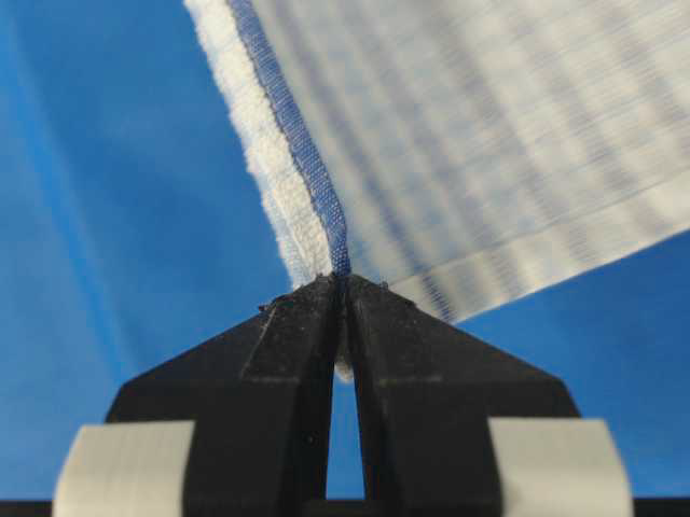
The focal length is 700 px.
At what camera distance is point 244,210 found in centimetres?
27.1

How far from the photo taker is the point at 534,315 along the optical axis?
238 millimetres

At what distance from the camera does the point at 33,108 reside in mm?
298

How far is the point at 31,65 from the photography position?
300 mm

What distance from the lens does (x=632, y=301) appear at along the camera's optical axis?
9.12 inches

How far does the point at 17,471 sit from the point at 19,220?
0.103 meters

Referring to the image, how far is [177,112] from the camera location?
0.929ft

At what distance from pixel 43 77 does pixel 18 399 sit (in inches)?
5.35

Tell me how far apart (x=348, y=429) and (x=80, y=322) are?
0.390 feet

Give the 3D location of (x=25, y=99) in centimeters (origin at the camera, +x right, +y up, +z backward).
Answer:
(-13.4, 7.2, -29.8)

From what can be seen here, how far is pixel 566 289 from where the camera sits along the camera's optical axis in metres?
0.236

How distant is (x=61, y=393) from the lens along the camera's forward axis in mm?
281

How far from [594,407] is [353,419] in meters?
0.082

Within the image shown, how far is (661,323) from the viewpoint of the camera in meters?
0.230

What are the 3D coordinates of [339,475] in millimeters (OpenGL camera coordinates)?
(-1, -74, -249)

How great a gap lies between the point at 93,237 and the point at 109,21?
92mm

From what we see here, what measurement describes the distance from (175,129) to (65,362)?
104mm

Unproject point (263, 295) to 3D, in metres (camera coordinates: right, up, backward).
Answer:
(-0.029, -0.010, -0.263)
